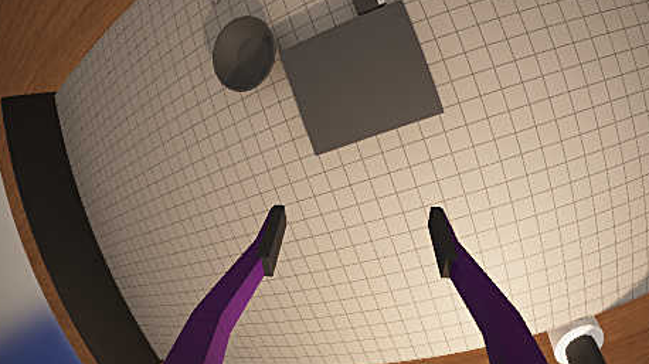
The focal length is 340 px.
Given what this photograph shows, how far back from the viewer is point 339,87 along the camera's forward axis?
414 millimetres

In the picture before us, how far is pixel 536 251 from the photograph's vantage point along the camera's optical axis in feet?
1.30

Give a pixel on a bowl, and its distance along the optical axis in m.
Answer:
(244, 54), 0.476 m

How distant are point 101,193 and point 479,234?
0.82m

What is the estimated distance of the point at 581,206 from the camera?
1.180ft

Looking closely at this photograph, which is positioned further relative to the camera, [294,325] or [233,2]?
[294,325]

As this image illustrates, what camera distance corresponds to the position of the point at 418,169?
431mm

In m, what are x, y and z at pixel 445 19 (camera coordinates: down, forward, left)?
(-0.207, 0.370, -0.150)

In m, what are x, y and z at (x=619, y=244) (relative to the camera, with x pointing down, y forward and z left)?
(0.098, 0.346, -0.425)

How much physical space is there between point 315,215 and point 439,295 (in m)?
0.22

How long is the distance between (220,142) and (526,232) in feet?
1.60

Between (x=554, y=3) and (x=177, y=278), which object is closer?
(x=554, y=3)

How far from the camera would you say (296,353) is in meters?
0.60

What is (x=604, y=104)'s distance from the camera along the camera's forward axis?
12.50 inches

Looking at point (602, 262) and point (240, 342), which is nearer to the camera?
point (602, 262)

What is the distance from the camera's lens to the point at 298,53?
422mm

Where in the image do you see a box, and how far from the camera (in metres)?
[362, 78], 0.401 metres

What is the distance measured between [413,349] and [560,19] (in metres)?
0.55

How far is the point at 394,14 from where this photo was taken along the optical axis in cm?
36.6
